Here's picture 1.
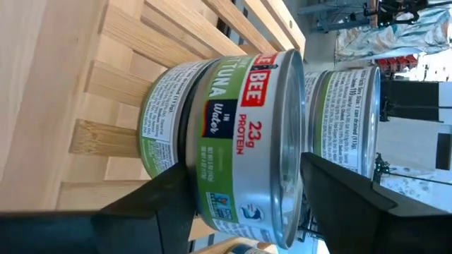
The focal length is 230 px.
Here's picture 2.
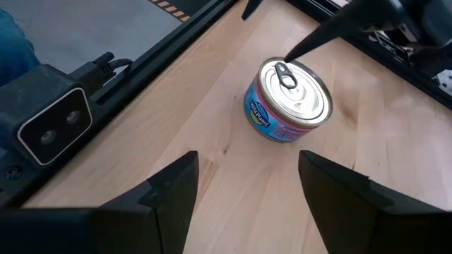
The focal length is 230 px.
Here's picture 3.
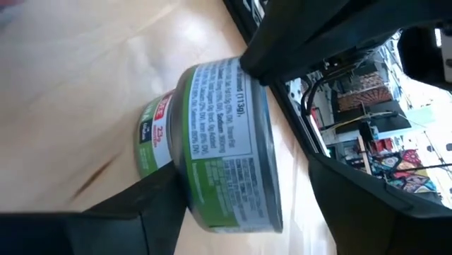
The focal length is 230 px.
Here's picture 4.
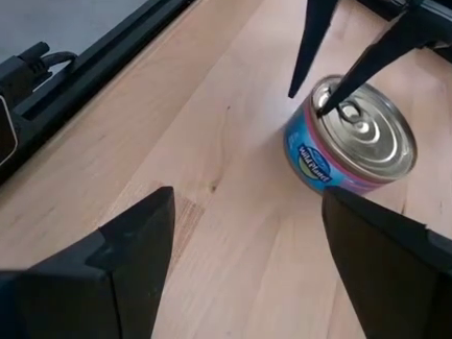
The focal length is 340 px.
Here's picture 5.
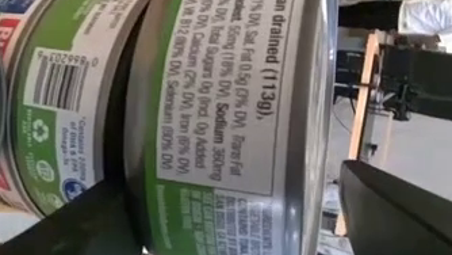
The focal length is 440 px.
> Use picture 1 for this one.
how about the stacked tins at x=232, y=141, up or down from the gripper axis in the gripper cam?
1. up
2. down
1
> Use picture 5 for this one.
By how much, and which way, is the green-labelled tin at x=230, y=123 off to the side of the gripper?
0.5 centimetres to the left
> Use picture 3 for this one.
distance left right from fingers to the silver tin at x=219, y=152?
1.3 centimetres to the left
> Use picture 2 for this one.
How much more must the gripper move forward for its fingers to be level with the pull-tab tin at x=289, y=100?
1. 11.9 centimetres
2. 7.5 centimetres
1
